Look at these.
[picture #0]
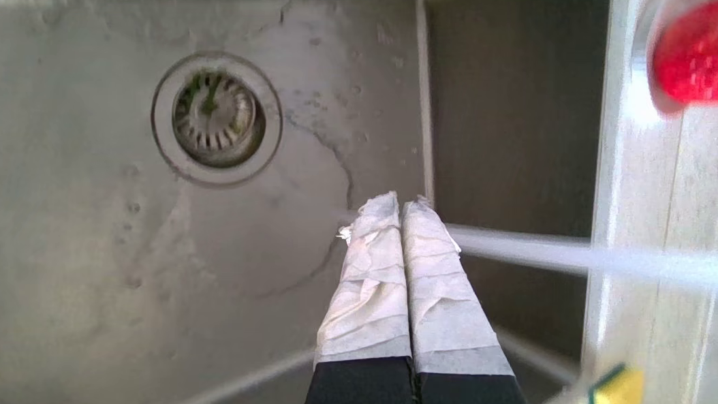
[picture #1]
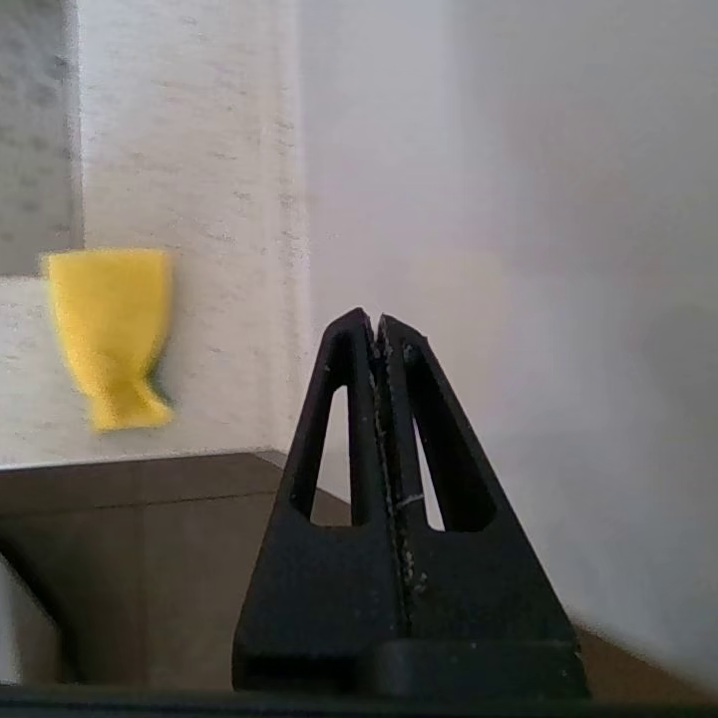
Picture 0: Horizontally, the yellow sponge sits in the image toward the right.
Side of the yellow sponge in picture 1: left.
